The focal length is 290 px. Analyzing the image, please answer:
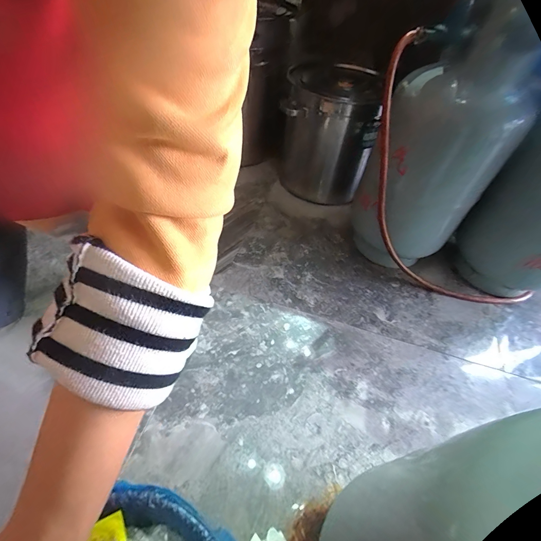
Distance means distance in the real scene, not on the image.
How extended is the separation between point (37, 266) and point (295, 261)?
31.35 inches

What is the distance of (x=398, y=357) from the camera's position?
2.558 ft

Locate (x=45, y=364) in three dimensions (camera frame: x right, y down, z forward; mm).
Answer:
(-127, 53, 164)

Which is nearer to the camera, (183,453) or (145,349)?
(145,349)

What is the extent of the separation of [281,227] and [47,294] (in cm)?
77.5

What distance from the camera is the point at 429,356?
30.97 inches

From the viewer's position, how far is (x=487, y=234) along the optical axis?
95.4cm

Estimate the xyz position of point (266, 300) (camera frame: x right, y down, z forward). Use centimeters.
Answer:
(-1.4, 8.9, 87.2)

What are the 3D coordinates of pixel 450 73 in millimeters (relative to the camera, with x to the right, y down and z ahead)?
(420, -460, 687)

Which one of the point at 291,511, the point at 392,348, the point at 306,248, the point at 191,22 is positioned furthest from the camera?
the point at 306,248

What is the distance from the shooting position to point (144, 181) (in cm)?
15.5

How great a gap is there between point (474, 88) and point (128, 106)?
2.399ft

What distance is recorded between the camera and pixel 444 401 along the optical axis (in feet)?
2.336

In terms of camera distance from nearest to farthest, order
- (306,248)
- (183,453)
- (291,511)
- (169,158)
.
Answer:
1. (169,158)
2. (291,511)
3. (183,453)
4. (306,248)

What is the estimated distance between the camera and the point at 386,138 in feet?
2.333

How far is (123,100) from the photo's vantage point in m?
0.142

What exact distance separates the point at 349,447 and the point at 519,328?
62.0cm

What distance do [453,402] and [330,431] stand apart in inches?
12.12

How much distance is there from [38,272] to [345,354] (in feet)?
2.996

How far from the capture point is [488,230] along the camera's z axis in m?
0.936

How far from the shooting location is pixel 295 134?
1235 millimetres

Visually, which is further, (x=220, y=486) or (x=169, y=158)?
(x=220, y=486)

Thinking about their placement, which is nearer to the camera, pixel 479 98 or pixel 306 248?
pixel 479 98
